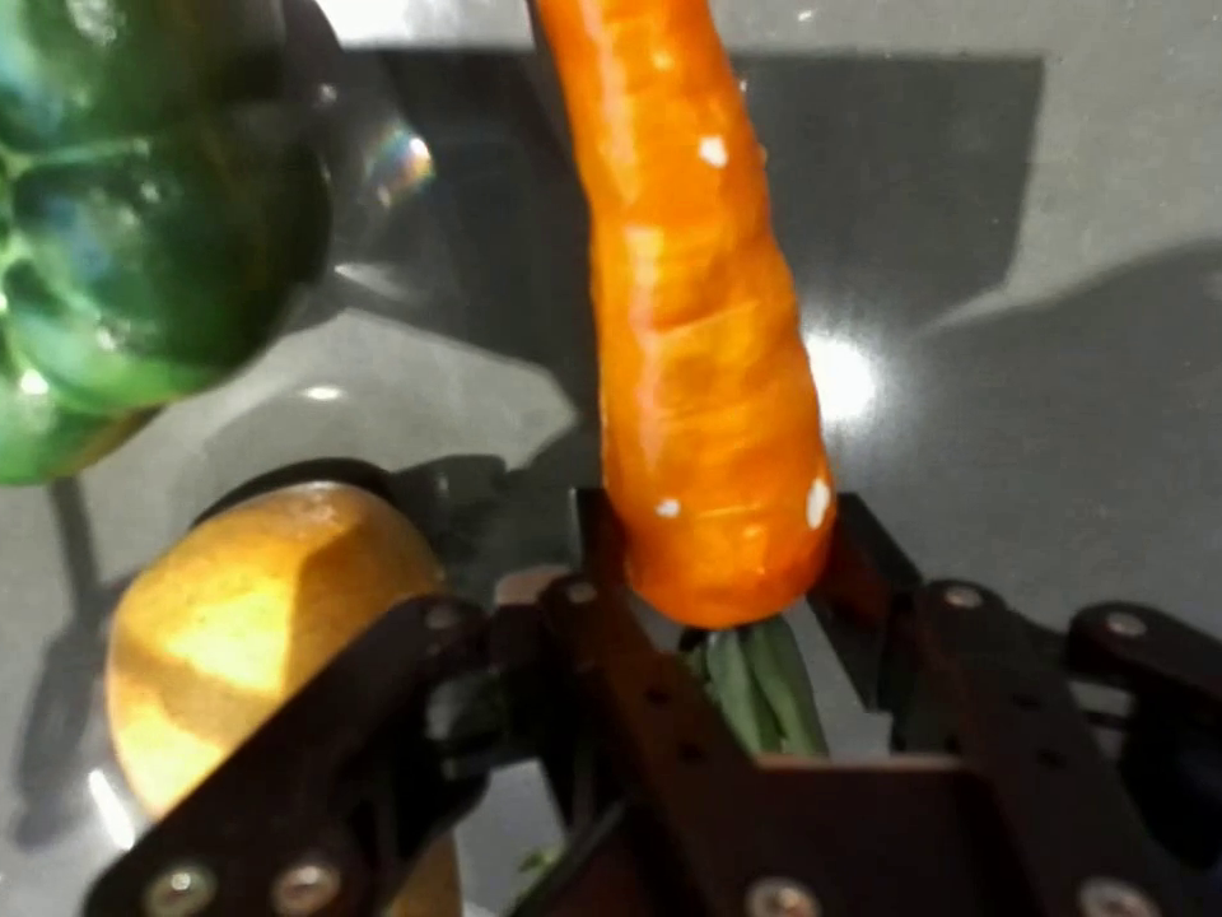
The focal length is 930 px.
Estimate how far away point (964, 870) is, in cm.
8.3
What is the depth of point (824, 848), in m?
0.081
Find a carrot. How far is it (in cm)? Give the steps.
Location: (710, 345)
Edges: (596, 320), (793, 287)
Apparent size = sqrt((793 - 596)^2 + (320 - 287)^2) = 200 px
Real size: about 3.1 cm
Depth = focal length * real size / apparent size = 930 * 3.1 / 200 = 14.4 cm
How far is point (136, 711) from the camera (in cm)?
15.6
